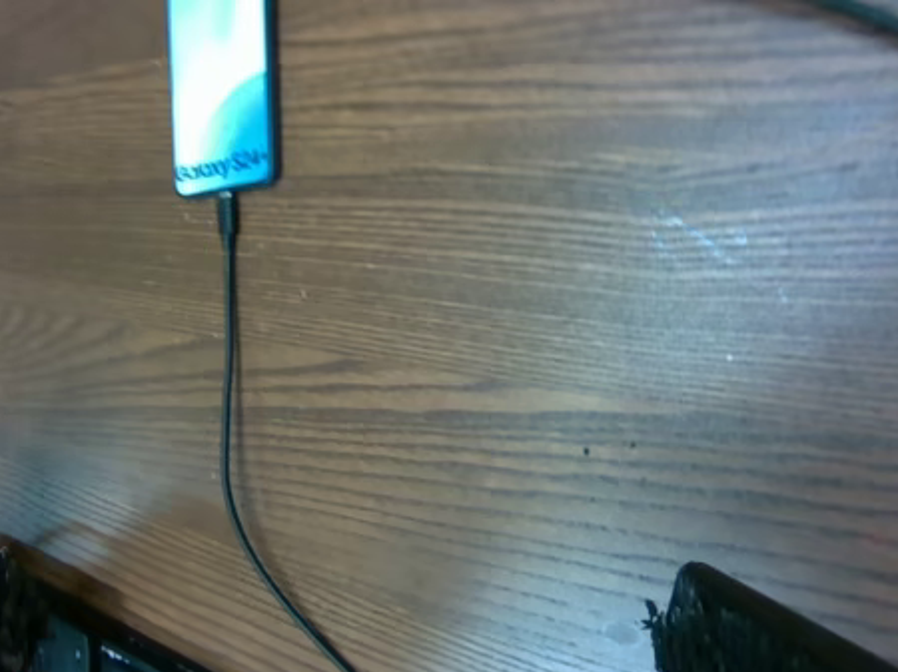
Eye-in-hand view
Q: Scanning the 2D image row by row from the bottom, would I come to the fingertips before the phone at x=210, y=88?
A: yes
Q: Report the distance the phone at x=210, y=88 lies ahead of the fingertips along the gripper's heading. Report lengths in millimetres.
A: about 311 millimetres
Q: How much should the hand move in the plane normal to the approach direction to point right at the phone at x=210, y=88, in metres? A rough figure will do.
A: left by 0.08 metres / up by 0.06 metres
